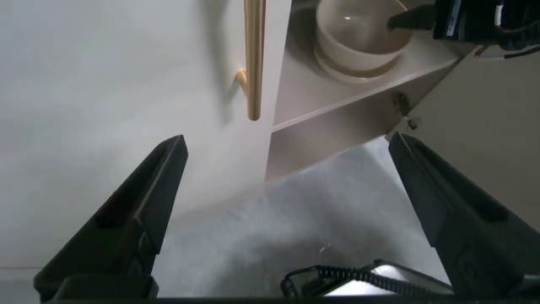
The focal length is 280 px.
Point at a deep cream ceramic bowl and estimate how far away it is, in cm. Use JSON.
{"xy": [359, 30], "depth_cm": 47.6}
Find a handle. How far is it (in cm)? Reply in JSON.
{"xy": [250, 75], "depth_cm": 19.6}
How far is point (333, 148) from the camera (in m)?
0.71
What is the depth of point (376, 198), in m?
0.81
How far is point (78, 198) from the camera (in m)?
0.29
